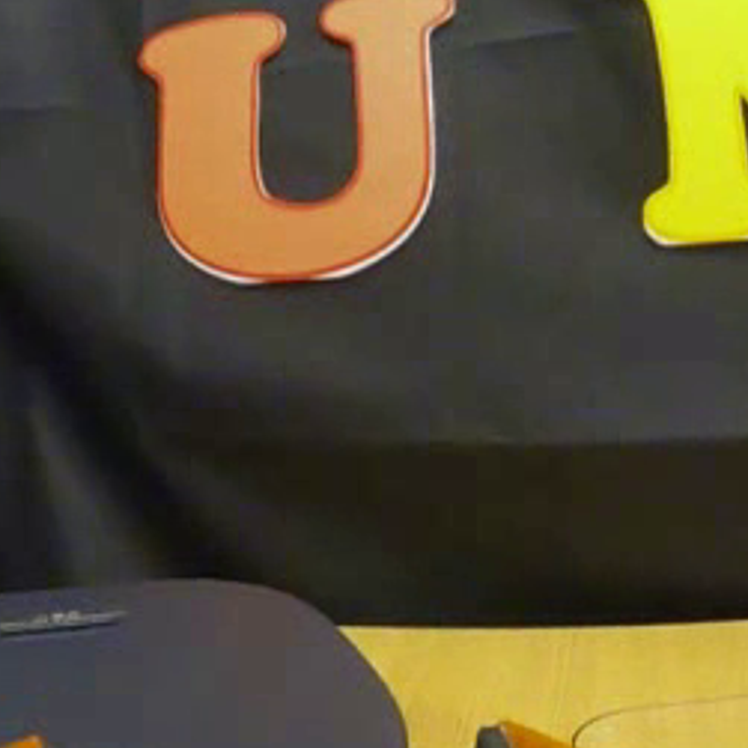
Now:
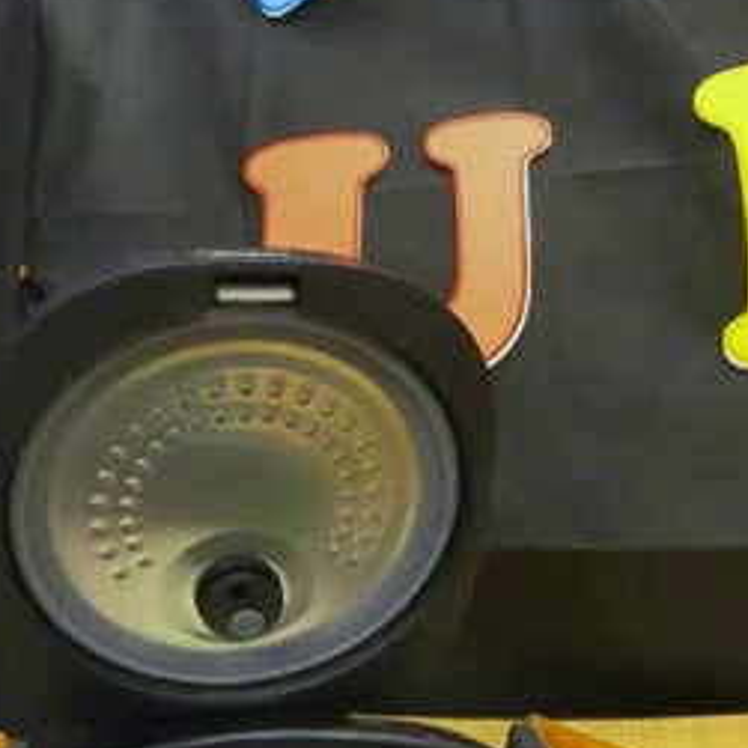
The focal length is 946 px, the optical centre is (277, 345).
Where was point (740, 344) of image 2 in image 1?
[661, 218]
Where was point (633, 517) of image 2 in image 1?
[552, 410]
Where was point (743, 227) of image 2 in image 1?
[660, 93]
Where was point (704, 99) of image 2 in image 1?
out of view
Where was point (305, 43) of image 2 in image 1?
out of view
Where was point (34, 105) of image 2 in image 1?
out of view
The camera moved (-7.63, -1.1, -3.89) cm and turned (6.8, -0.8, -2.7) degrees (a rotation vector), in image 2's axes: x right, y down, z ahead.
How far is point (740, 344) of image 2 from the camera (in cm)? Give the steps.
In image 1: (661, 218)
Lens distortion: too large to triangulate
Estimated depth ~ 70.1 cm
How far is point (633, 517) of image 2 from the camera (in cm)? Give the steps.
In image 1: (552, 410)
Lens distortion: too large to triangulate
Estimated depth ~ 72.5 cm
